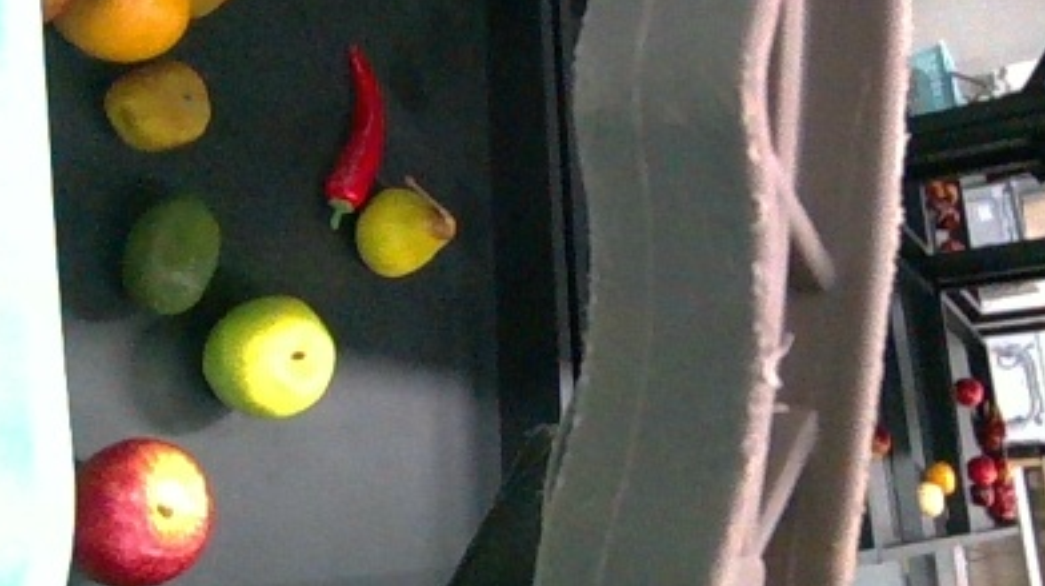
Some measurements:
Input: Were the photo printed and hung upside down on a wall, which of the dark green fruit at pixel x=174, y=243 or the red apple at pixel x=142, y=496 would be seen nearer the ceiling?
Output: the red apple
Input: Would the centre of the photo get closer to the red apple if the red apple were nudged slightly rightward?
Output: yes
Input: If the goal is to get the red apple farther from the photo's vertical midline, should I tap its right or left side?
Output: right
